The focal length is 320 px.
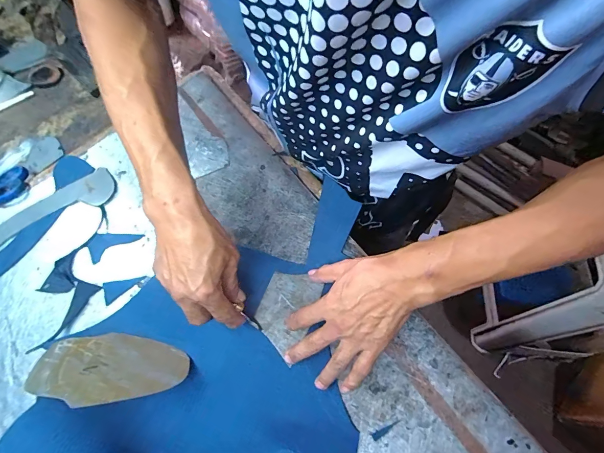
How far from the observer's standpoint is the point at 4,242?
17.48 inches

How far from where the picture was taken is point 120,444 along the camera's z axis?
0.329m

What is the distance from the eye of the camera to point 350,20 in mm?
195

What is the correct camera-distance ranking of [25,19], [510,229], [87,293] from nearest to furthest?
[510,229] → [87,293] → [25,19]

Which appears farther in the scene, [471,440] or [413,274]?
[471,440]

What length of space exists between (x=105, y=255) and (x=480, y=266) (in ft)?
1.465

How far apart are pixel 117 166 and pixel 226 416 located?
0.379 meters

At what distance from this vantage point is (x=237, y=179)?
45.6 centimetres

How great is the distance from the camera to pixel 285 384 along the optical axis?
383mm

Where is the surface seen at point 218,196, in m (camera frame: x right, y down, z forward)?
(-0.117, -0.042, 0.449)

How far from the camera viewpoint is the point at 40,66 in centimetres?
60.4

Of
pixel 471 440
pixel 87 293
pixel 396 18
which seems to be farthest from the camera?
pixel 87 293

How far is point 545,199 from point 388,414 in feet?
0.869

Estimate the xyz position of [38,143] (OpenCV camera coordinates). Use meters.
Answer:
(-0.441, -0.138, 0.532)

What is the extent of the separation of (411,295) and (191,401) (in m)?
0.283

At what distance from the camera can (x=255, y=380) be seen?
0.391 meters

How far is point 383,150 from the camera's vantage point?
12.51 inches

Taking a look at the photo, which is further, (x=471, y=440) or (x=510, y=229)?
(x=471, y=440)

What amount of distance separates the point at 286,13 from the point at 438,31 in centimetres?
10.9

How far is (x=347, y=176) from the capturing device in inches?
15.08

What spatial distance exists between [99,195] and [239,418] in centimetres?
35.8

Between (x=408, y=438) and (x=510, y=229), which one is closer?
(x=510, y=229)

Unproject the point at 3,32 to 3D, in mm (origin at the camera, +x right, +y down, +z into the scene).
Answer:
(-633, -411, 675)
